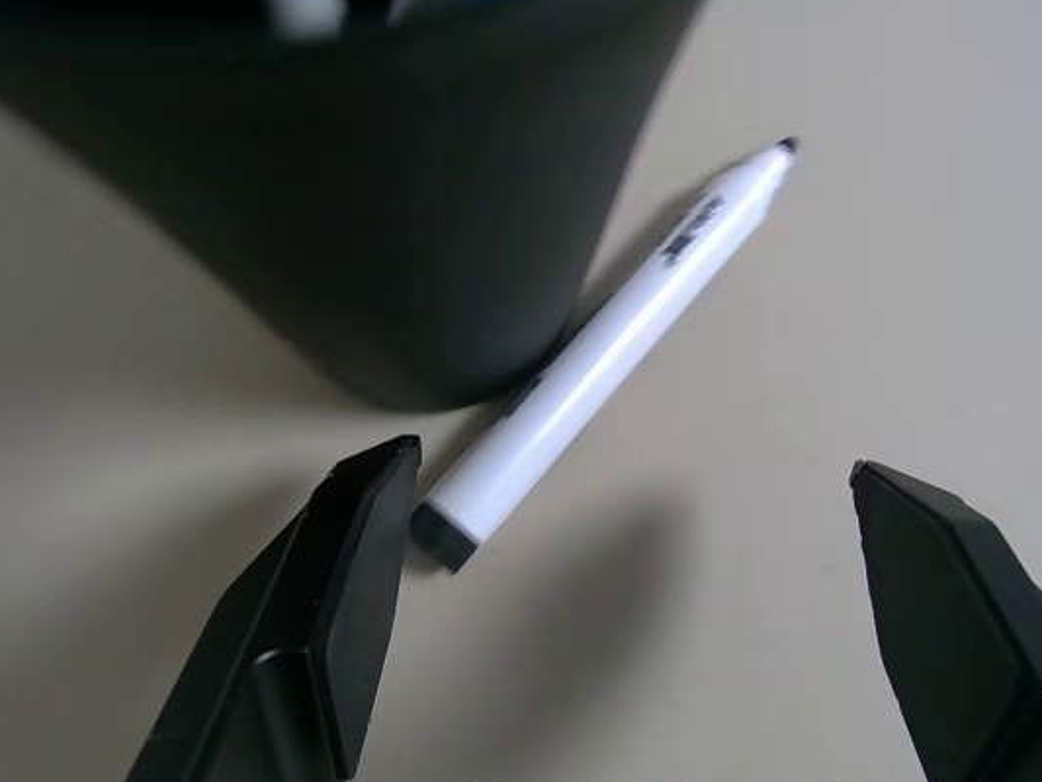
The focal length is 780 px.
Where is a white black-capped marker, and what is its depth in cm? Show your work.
Position in the image: (599, 356)
Edges: (422, 554), (794, 139)
Size in the image = √((794 - 422)² + (554 - 139)²) = 557 px
Real size ≈ 12.2 cm
Distance = focal length · real size / size in the image = 780 · 12.2 / 557 = 17.1 cm
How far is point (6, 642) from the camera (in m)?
0.151
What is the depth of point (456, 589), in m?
0.156
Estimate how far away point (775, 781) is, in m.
0.153
